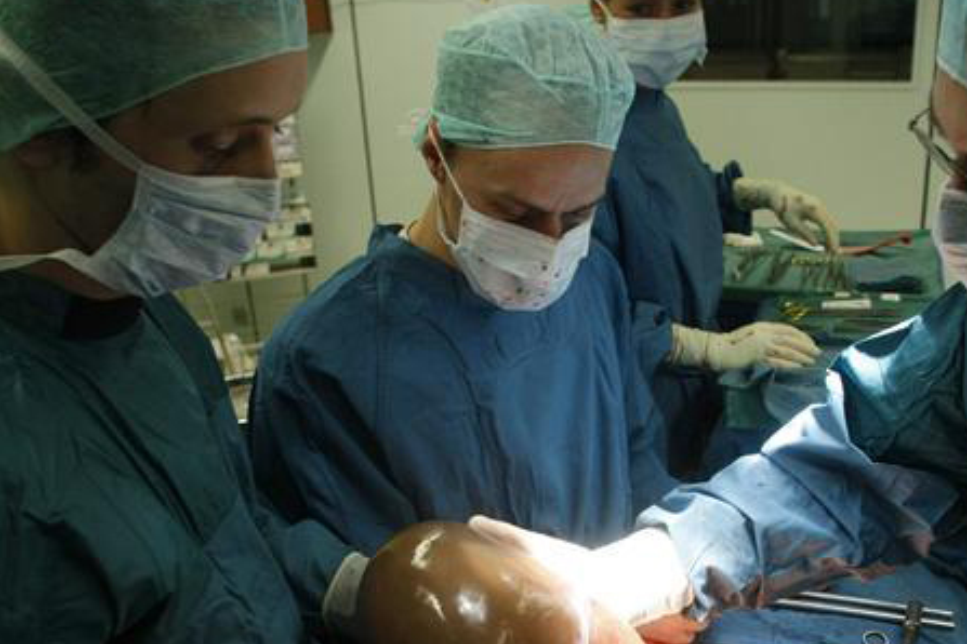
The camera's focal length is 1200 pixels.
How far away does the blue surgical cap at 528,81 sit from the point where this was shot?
Roughly 978 mm
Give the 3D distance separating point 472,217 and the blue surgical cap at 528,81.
Roughly 119 mm
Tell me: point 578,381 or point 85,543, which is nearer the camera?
Point 85,543
